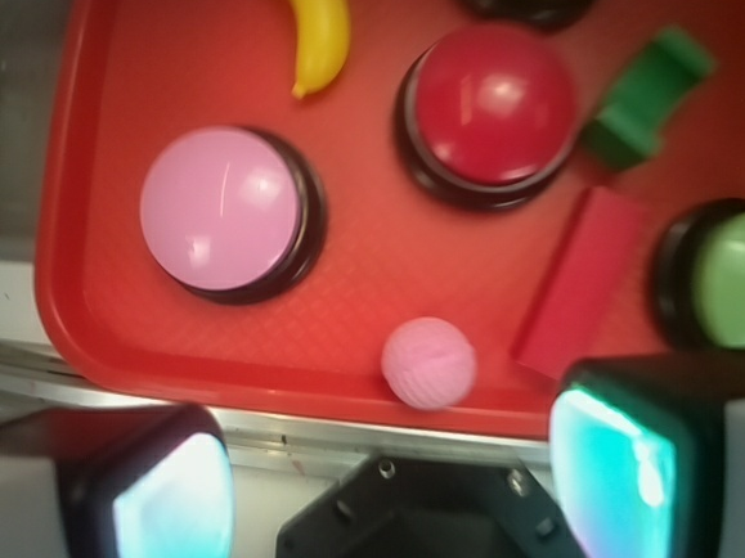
Q: If you push the red tray at [182, 45] toward the centre of the photo, on which side of it are you, right or left?
A: left
Q: Which side of the red tray at [182, 45] do I nudge, right or left, so it ends up closer to the middle of the image?
A: left
Q: To put the red button at [493, 90] dead centre, is aiming the camera a bit more to the left the correct fix?
A: no
